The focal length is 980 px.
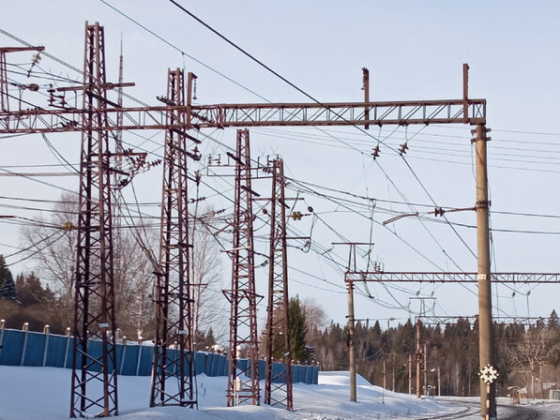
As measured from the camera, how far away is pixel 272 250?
47.1m

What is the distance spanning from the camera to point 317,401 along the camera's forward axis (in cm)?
6433

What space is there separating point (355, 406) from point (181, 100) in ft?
100

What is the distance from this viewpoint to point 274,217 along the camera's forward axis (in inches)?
1878

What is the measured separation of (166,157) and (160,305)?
19.4 ft

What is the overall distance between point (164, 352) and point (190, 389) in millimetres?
3169

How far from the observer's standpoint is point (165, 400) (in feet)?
143

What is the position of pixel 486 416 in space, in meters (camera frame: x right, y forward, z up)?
(5.61, 26.29, -5.61)

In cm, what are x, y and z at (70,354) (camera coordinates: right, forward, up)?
(-1165, 5444, -807)

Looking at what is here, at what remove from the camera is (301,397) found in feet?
215

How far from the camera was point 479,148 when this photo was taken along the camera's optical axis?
27.3 m

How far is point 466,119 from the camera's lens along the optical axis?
1070 inches

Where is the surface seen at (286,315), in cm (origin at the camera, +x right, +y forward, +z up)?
(30, 4500, -486)

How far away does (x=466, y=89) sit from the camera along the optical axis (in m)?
27.2

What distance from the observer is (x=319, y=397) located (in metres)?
67.7

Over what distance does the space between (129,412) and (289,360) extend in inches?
475

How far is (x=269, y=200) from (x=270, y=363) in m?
8.84

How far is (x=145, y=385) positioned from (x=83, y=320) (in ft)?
80.5
